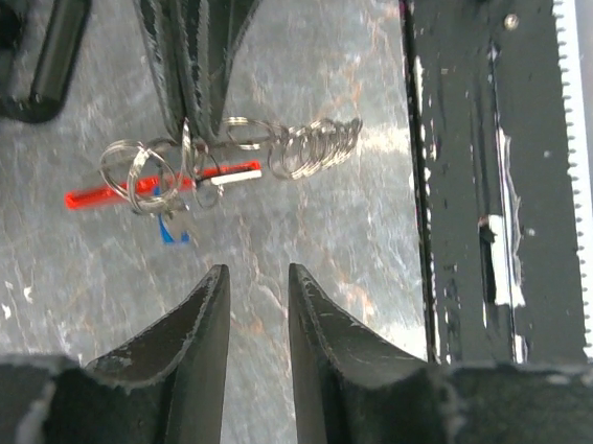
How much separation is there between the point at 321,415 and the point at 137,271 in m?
0.328

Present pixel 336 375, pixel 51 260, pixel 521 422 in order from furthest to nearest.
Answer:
pixel 51 260 → pixel 336 375 → pixel 521 422

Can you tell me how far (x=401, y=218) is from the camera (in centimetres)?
37.2

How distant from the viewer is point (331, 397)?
0.205 feet

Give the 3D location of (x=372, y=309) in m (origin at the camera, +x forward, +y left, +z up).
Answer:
(0.371, -0.061, -0.071)

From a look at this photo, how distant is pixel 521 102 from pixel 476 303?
0.164 m

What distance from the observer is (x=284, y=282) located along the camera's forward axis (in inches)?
14.54

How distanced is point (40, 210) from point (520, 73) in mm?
412

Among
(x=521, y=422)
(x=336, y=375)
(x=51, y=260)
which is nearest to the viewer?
(x=521, y=422)

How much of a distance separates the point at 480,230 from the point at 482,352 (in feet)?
0.318

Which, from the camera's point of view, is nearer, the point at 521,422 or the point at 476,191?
the point at 521,422

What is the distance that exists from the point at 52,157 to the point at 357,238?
0.876ft

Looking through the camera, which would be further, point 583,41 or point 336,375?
point 583,41

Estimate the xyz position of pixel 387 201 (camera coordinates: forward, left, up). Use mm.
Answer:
(373, -73, 17)

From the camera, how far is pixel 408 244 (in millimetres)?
372

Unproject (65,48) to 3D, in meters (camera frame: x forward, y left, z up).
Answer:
(0.357, 0.191, 0.143)

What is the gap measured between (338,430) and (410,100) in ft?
1.183

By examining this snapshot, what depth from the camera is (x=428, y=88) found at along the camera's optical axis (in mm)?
374

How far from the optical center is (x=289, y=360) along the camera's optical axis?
0.369 metres

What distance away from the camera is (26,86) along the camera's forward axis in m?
0.372

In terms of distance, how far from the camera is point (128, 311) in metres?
0.369

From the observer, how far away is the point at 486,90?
0.374 m

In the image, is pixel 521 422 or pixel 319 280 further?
pixel 319 280
